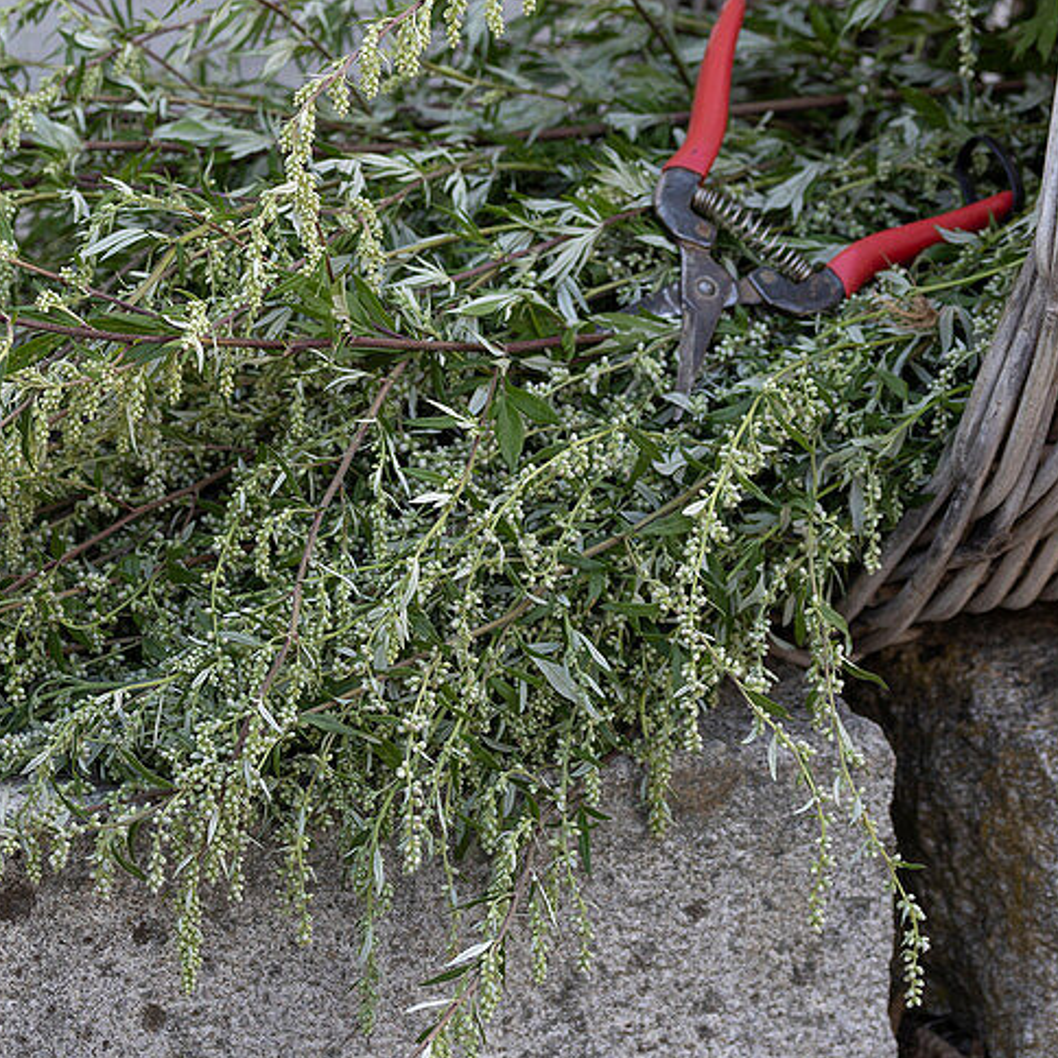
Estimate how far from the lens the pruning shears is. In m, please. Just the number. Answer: 1.58
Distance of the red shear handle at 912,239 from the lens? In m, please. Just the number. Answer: 1.62
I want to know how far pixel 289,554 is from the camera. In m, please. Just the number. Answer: 1.47
